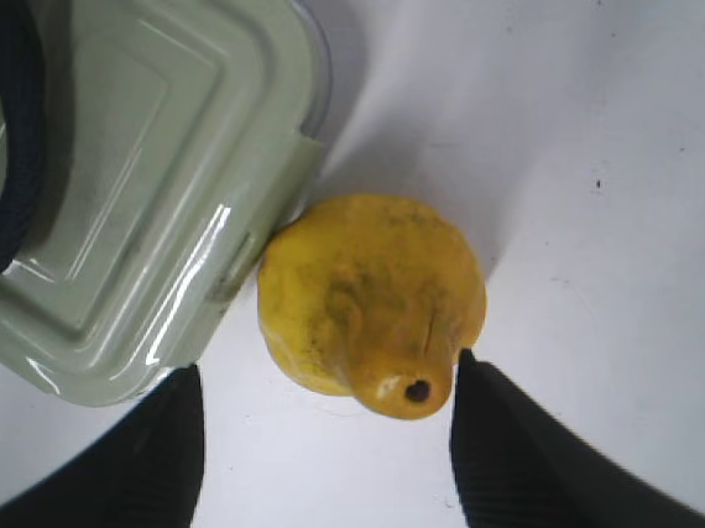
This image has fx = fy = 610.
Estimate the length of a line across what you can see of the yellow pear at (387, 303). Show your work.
Physical size: about 7.0 cm
Endpoints: (263, 262), (478, 333)
Size in pixels = sqrt((478 - 263)^2 + (333 - 262)^2) = 226 px
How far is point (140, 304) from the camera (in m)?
0.183
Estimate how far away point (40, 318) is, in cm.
18.8
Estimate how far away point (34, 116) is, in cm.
17.5
